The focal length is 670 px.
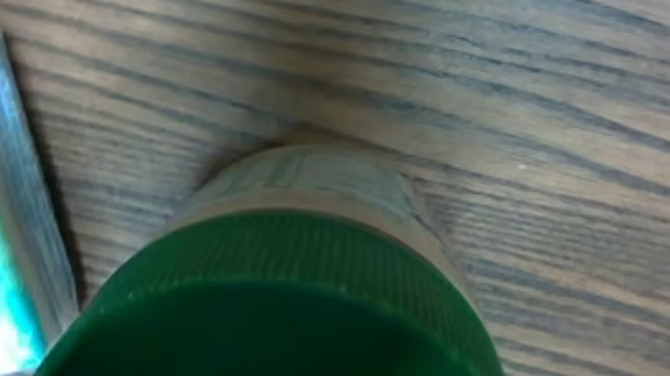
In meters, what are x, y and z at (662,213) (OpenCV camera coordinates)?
(0.073, 0.006, 0.155)

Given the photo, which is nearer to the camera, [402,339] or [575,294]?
[402,339]

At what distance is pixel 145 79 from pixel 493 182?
0.270ft

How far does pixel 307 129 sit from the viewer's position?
0.15 metres

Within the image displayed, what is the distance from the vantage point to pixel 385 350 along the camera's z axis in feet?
0.23

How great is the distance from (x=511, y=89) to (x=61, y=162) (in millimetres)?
105

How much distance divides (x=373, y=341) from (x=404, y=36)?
93 millimetres

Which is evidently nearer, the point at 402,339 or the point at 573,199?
the point at 402,339

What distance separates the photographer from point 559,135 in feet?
0.50

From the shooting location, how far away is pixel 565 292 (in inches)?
6.28

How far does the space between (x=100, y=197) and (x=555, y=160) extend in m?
0.11

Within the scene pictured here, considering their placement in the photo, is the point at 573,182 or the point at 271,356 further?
the point at 573,182

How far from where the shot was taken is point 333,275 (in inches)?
2.78

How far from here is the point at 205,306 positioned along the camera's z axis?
0.07m

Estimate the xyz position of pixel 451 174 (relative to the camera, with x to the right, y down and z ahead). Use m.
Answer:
(0.026, -0.003, 0.154)

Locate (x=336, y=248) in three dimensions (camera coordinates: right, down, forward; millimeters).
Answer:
(0, 7, 78)

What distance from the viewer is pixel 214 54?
0.491ft

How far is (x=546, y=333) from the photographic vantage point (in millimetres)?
162

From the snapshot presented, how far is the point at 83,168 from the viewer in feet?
0.51

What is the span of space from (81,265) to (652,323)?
137mm
